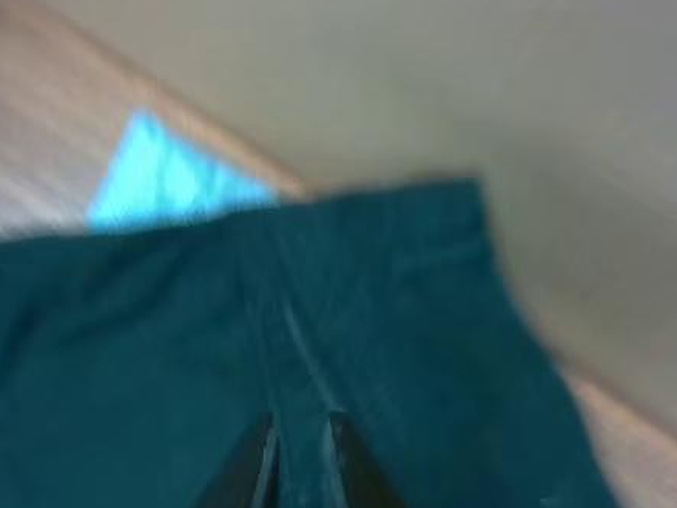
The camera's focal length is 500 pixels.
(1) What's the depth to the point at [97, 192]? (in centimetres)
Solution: 26.7
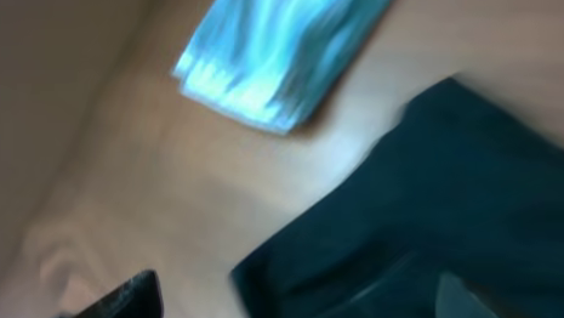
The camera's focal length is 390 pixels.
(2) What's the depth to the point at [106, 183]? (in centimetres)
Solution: 63.3
